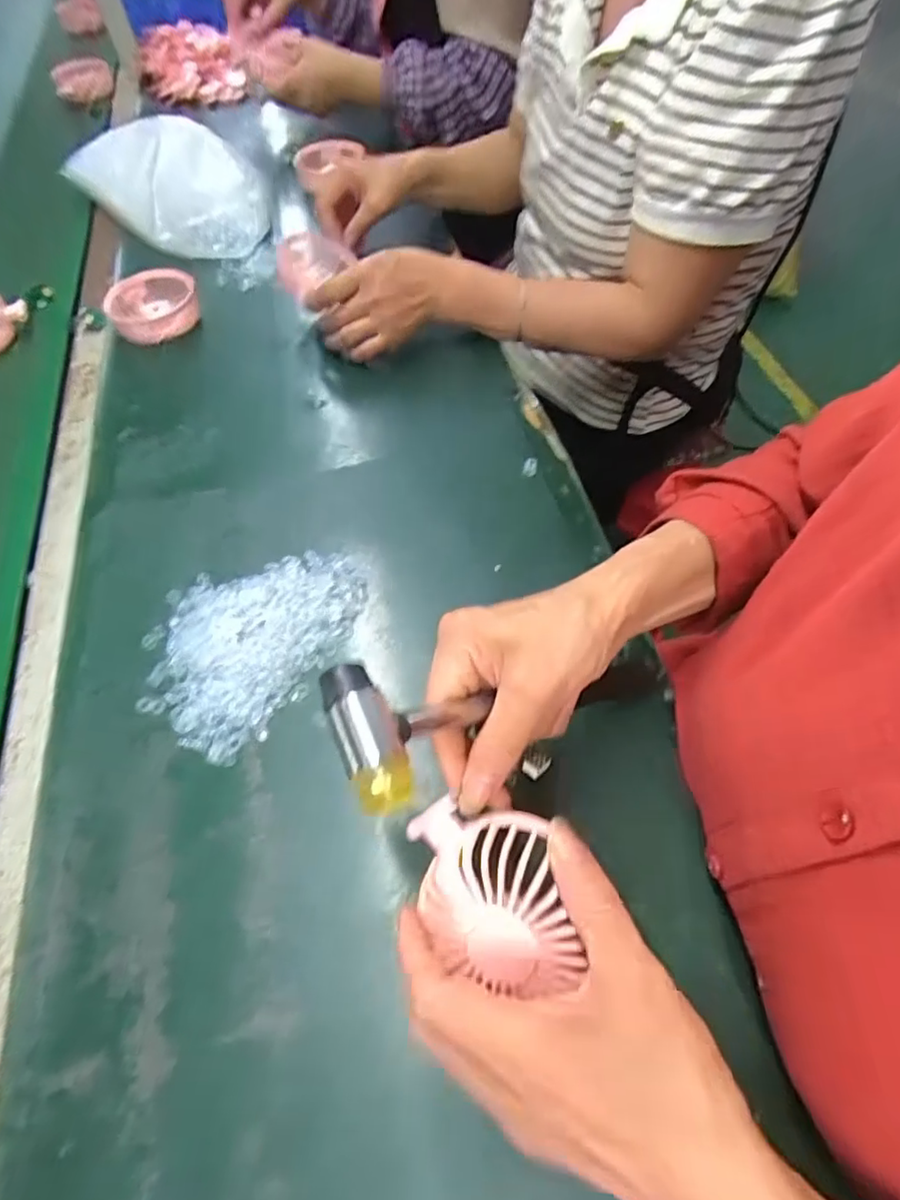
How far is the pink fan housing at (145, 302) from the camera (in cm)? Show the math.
Opposite edges: (102, 306), (200, 306)
Real size ≈ 10.2 cm
Size in the image = 200 − 102 = 98 px
Focal length ≈ 590 px
Distance = focal length × real size ÷ size in the image = 590 × 10.2 ÷ 98 = 61.4 cm
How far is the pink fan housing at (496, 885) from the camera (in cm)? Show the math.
Opposite edges: (501, 811), (502, 996)
Real size ≈ 8.2 cm
Size in the image = √((502 − 501)² + (996 − 811)²) = 185 px
Distance = focal length × real size ÷ size in the image = 590 × 8.2 ÷ 185 = 26.2 cm
